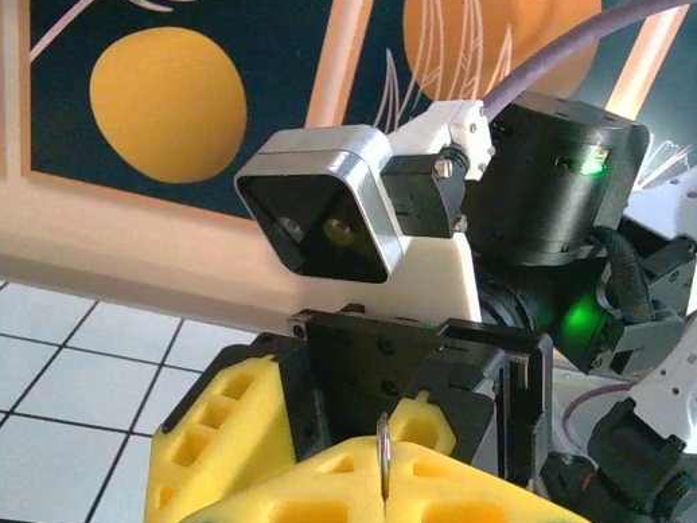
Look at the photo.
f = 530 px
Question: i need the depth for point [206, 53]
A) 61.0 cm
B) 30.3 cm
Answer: A

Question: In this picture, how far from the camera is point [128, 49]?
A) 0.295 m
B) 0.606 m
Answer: B

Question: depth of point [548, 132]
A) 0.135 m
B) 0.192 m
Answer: B

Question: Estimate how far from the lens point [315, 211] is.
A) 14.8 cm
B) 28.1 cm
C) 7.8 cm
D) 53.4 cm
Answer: A

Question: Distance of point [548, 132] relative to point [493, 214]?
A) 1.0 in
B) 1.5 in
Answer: B

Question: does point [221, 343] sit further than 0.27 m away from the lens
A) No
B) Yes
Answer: B

